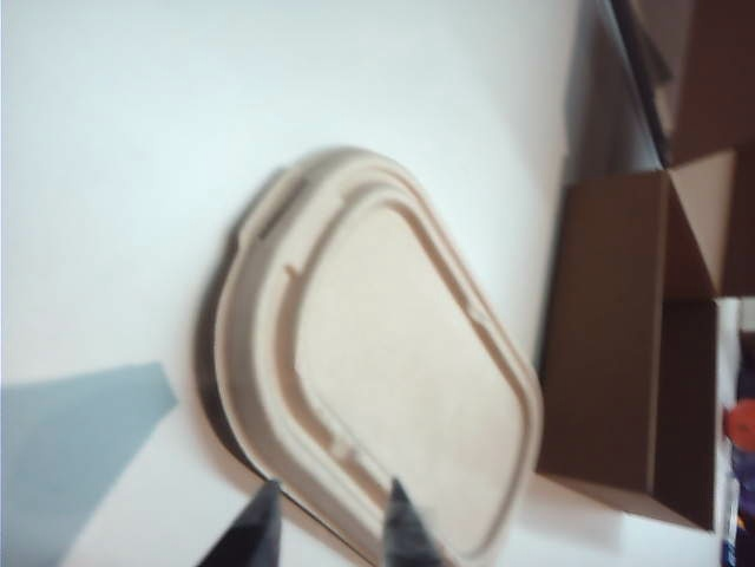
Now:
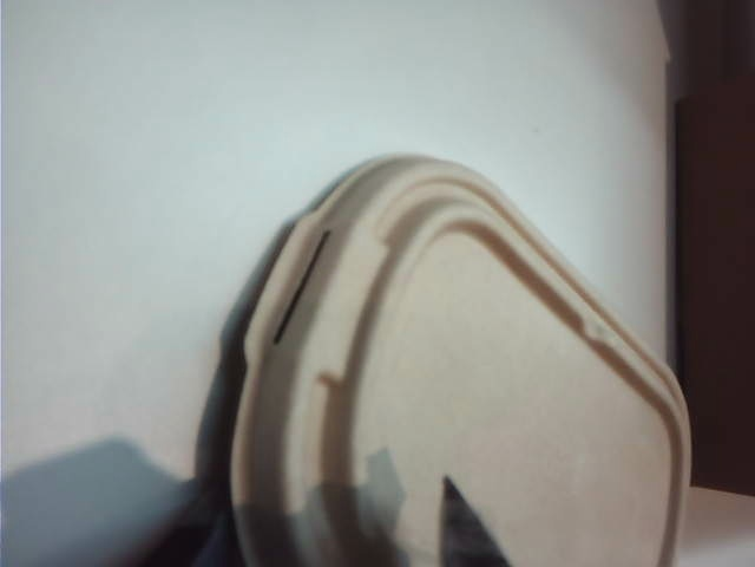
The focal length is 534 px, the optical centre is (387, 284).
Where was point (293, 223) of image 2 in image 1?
[282, 170]
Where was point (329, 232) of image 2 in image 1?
[307, 180]
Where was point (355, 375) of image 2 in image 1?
[308, 274]
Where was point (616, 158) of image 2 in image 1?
[514, 212]
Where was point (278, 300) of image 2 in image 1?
[266, 215]
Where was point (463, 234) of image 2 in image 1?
[396, 213]
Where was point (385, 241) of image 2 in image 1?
[343, 197]
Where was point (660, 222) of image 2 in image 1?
[540, 271]
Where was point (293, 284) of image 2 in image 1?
[277, 207]
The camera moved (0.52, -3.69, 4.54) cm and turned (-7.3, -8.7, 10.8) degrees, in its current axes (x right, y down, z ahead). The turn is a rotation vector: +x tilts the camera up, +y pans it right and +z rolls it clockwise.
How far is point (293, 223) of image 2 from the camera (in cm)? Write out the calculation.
Same point in image 1: (282, 170)
Lens distortion: small
Corrected for the turn = (282, 170) rotated by (7.3, 8.7, -10.8) degrees = (336, 115)
Parallax in y = 115 - 223 = -108 px
Pixels from centre = 115 - 284 = -169 px
Depth = (focal length * move down - pixels from centre * move ahead) / parallax = (534 * (-3.69) - (-169) * 4.54) / (-108) = (-1970.46 - (-767.26)) / (-108) = -1203.2 / (-108) = 11.1 cm
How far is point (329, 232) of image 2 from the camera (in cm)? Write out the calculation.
Same point in image 1: (307, 180)
Lens distortion: small
Corrected for the turn = (307, 180) rotated by (7.3, 8.7, -10.8) degrees = (362, 119)
Parallax in y = 119 - 232 = -113 px
Pixels from centre = 119 - 284 = -165 px
Depth = (focal length * move down - pixels from centre * move ahead) / parallax = (534 * (-3.69) - (-165) * 4.54) / (-113) = (-1970.46 - (-749.1)) / (-113) = -1221.36 / (-113) = 10.8 cm
